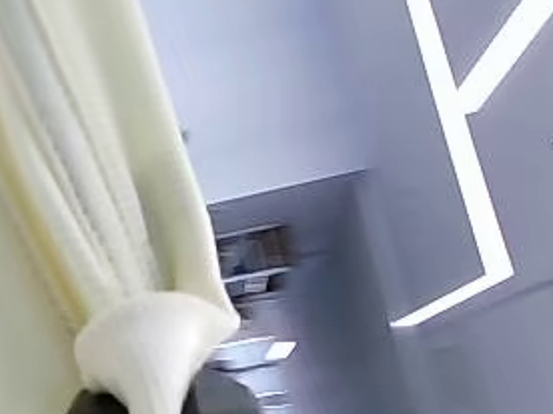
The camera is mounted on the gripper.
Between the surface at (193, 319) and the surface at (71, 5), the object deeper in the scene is the surface at (71, 5).
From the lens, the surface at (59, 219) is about 8.9 centimeters away.
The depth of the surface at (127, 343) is 7.1 centimeters.
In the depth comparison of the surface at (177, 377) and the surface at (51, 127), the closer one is the surface at (177, 377).
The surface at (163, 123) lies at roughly 9.6 centimeters from the camera.
